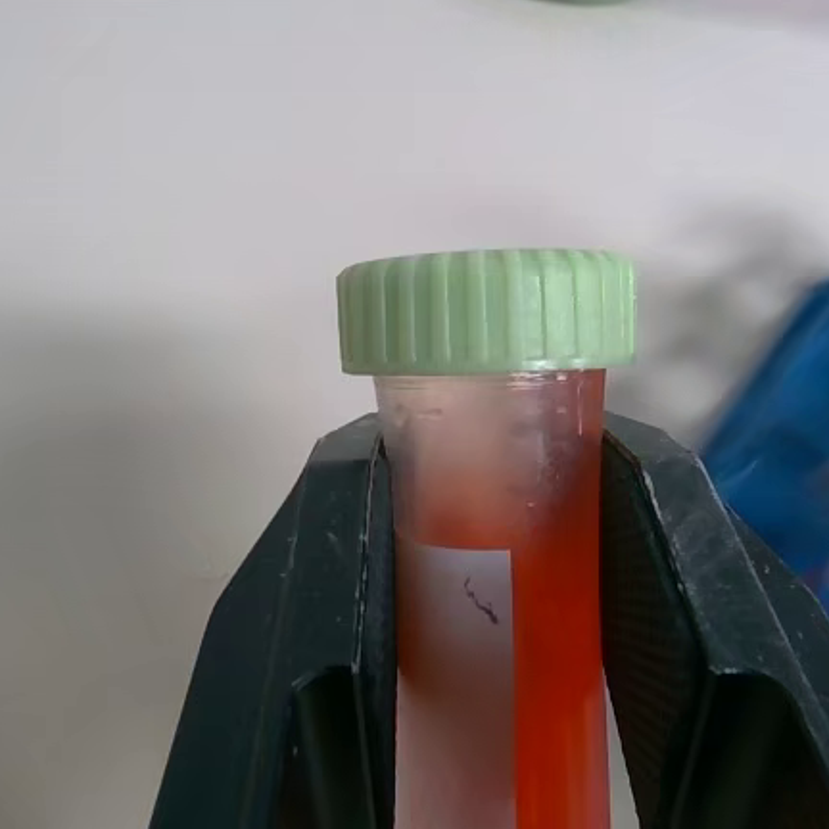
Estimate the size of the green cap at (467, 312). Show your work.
Real span ≈ 3.2 cm
Edges: (338, 317), (633, 307)
Span in the image = √((633 − 338)² + (317 − 307)²) = 295 px
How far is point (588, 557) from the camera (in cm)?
7.9
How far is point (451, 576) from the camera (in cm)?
7.8
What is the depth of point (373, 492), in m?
0.08
